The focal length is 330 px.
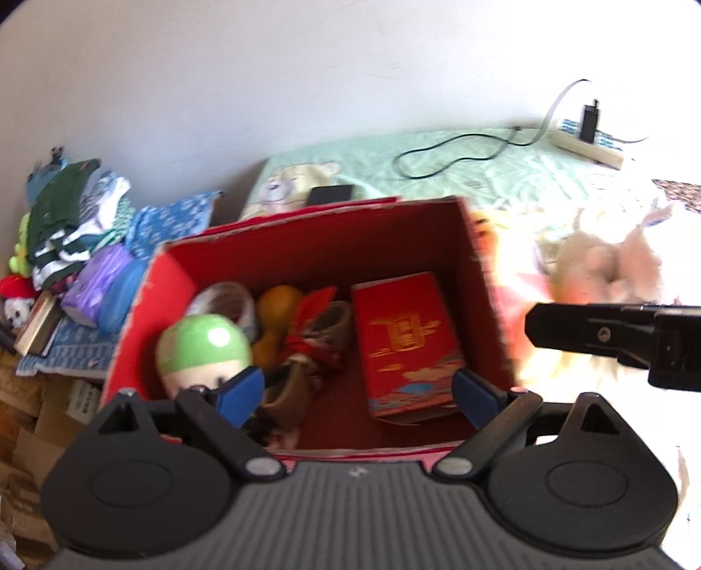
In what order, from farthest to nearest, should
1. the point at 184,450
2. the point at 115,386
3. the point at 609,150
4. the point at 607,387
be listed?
1. the point at 609,150
2. the point at 607,387
3. the point at 115,386
4. the point at 184,450

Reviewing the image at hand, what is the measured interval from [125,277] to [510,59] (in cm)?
80.5

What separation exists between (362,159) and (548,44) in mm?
449

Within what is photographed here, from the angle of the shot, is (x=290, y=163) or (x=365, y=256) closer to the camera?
(x=365, y=256)

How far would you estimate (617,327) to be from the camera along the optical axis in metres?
0.085

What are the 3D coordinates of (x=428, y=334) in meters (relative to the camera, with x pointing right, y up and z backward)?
(0.057, -0.036, -0.271)

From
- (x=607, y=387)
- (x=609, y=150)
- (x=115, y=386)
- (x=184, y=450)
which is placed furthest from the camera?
(x=609, y=150)

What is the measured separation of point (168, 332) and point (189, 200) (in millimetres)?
492

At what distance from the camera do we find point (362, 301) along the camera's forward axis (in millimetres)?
305

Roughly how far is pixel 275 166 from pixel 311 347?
456 millimetres

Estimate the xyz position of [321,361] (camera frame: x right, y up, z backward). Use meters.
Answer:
(-0.035, -0.061, -0.280)

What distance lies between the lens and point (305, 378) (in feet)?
0.900

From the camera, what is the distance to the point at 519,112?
1.762 ft

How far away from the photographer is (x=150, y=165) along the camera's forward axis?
626 millimetres

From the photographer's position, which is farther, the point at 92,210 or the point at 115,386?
the point at 92,210

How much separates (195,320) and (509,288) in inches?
9.69

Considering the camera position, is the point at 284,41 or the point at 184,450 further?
the point at 284,41

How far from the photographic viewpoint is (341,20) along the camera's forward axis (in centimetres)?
41.6

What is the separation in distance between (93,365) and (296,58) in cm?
63.4

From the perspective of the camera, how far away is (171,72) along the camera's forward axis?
45.7 cm

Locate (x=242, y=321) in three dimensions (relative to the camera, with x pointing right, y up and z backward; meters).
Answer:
(-0.114, -0.029, -0.298)

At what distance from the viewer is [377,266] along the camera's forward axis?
308mm

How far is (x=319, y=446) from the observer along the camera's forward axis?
0.864ft
